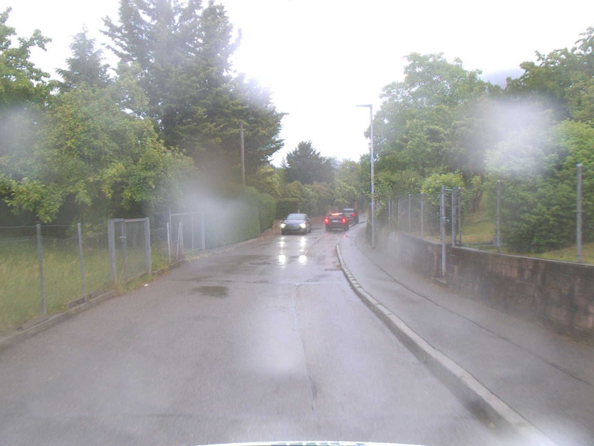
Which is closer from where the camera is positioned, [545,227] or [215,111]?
[545,227]

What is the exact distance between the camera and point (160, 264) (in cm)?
1554

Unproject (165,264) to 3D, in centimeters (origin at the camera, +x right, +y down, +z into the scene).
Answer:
(-351, 104, 1591)

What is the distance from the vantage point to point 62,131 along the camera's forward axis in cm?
1614

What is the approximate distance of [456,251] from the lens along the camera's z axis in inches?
455

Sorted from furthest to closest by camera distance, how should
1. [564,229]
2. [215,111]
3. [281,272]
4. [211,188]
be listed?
[215,111]
[211,188]
[281,272]
[564,229]

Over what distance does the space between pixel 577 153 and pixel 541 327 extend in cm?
311

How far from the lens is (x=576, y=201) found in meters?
9.32

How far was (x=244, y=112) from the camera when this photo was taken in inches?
1735

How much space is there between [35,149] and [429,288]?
12347mm

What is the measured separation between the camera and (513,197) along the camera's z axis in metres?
9.60

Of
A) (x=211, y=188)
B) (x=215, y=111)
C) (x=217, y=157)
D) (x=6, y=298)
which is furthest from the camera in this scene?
(x=217, y=157)

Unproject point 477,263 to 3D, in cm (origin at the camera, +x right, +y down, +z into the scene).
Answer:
(308, 66, 1033)

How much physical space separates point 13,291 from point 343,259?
11.5 metres

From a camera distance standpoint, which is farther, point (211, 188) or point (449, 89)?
point (449, 89)

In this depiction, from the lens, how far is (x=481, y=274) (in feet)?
33.1

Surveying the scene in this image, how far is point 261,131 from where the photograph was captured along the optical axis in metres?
42.5

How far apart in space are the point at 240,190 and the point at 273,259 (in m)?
10.1

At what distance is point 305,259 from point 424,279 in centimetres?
656

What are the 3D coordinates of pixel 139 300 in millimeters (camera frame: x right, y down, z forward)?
(-2749, 1280, 10395)

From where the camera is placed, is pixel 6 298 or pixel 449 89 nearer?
pixel 6 298

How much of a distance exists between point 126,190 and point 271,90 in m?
28.4

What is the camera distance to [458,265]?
11.4m
